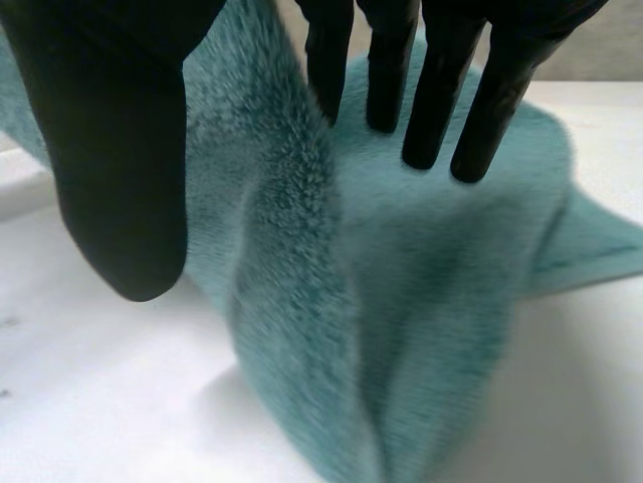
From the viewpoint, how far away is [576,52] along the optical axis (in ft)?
1.76

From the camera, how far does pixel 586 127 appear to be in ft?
1.29

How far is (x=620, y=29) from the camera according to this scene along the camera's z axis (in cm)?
49.7

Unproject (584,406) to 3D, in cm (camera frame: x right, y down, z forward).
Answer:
(12.2, 7.7, 17.9)

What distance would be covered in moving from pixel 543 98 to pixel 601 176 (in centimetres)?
23.2

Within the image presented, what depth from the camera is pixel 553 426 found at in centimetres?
17.5

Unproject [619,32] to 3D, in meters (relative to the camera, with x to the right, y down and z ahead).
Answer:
(0.383, -0.261, 0.499)

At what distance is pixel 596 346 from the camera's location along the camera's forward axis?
200 mm

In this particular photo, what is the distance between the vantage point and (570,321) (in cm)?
21.4

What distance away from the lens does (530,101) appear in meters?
0.49

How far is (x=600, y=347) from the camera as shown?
199mm

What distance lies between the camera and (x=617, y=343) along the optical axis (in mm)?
200

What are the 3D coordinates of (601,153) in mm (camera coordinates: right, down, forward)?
(247, -74, 342)
